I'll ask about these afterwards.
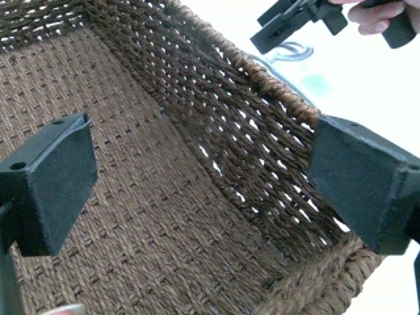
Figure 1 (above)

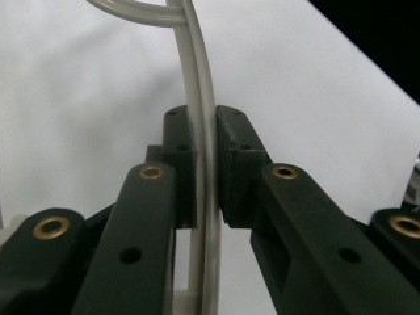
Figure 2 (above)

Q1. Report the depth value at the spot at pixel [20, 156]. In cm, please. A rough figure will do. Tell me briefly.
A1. 16 centimeters.

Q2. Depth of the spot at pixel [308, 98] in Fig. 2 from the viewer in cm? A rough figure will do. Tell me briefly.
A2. 32 centimeters, roughly.

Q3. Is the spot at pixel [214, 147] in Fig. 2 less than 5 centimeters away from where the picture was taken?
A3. no

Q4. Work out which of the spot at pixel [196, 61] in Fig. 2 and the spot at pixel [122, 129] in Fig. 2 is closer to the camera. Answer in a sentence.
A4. The spot at pixel [196, 61] in Fig. 2 is nearer the lens.

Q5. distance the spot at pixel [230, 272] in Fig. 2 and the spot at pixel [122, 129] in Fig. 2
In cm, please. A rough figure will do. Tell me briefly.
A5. approx 12 centimeters

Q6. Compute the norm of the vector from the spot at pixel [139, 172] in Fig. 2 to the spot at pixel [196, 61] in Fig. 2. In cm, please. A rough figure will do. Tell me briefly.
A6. About 6 centimeters, straight-line.

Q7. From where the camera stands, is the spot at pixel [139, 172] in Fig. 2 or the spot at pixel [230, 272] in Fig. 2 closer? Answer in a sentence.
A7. The spot at pixel [139, 172] in Fig. 2 is in front.

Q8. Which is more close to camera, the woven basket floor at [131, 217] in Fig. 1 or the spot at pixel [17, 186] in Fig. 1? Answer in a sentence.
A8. That's the spot at pixel [17, 186] in Fig. 1.

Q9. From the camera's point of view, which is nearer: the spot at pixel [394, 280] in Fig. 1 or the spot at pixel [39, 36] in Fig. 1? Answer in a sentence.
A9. I'd say the spot at pixel [394, 280] in Fig. 1.

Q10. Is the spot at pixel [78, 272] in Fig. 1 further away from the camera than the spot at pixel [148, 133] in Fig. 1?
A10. no

